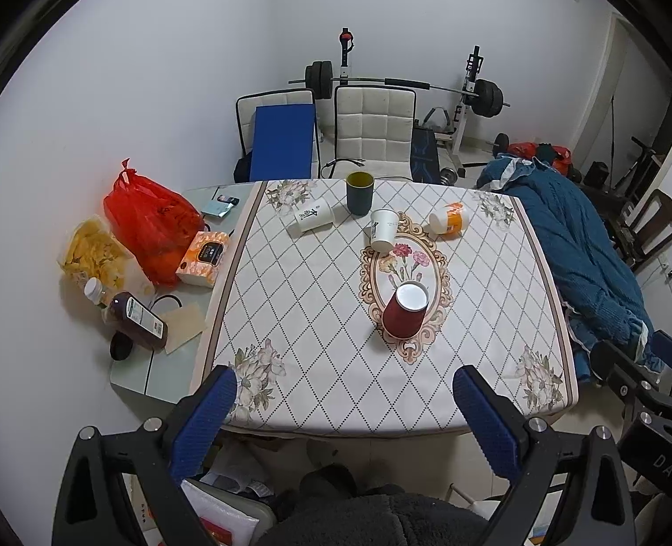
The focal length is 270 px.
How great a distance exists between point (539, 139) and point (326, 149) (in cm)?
238.4

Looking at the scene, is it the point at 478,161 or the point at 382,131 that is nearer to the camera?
the point at 382,131

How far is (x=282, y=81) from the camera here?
1.76m

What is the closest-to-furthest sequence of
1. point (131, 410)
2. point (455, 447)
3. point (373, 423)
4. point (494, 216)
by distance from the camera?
point (373, 423)
point (131, 410)
point (494, 216)
point (455, 447)

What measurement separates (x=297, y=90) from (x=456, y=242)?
1083mm

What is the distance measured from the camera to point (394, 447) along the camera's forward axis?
1033mm

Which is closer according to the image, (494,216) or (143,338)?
(143,338)

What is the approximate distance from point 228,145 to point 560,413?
161.6cm

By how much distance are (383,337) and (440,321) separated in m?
0.14

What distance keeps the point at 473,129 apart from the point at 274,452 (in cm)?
303.4

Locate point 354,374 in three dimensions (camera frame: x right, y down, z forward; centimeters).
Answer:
(3.6, 19.7, 49.9)

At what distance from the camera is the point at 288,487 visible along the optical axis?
913 mm

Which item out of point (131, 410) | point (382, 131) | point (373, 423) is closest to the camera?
point (373, 423)

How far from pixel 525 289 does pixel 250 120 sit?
139.6cm

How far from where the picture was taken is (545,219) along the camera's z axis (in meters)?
1.22

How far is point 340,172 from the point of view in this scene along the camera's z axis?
1.34m

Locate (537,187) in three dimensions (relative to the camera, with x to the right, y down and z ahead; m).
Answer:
(1.304, -0.580, 1.350)

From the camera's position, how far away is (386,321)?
0.53 m

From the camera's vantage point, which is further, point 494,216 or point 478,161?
point 478,161

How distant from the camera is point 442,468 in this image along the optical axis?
94.6 centimetres

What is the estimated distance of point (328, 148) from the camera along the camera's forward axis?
4.931 feet

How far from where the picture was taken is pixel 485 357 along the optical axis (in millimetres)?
499

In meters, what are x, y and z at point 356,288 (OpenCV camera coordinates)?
(0.047, 0.035, 0.608)
